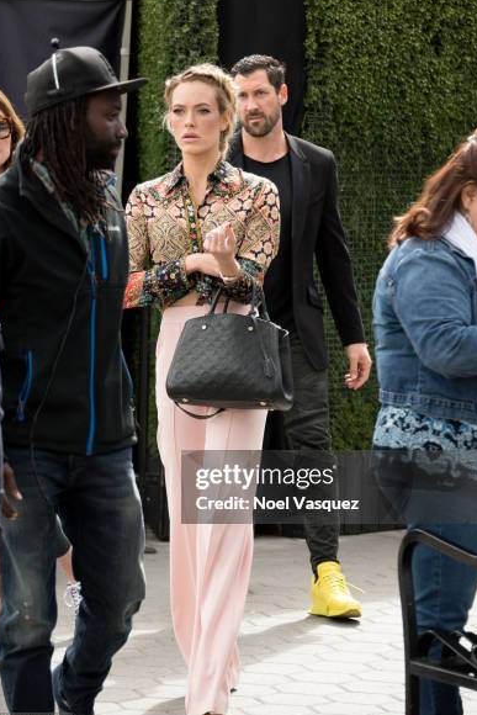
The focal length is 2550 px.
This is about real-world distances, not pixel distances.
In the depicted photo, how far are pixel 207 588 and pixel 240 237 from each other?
127 cm

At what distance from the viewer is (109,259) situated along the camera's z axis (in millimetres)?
7019

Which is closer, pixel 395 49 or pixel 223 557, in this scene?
pixel 223 557

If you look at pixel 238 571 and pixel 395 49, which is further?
pixel 395 49

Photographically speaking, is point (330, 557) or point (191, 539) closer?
point (191, 539)

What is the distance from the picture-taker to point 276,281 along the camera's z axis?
469 inches

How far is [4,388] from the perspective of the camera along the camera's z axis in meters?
6.73

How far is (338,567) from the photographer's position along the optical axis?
11873mm

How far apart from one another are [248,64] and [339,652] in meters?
2.99

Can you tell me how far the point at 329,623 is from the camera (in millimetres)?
11466

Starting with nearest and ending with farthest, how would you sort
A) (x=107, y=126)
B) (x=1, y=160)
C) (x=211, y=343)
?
(x=107, y=126)
(x=211, y=343)
(x=1, y=160)

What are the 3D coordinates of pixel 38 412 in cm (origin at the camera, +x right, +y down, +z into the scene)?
(-53, 14, 673)

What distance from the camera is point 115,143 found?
22.7 ft

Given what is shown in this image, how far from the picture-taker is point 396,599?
12.3 m

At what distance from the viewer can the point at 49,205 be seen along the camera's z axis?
676 centimetres

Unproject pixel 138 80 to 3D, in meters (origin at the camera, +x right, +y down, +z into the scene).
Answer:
(-0.27, -0.75, 6.96)

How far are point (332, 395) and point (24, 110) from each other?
253 cm

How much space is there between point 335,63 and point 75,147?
329 inches

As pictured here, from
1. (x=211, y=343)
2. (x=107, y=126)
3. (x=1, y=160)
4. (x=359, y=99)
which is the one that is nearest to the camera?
(x=107, y=126)

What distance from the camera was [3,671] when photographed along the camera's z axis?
6.86m

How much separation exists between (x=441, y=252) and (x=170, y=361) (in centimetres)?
251

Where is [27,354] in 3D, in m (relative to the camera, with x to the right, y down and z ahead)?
(-0.55, -0.01, 6.68)

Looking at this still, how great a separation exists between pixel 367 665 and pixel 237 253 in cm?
197
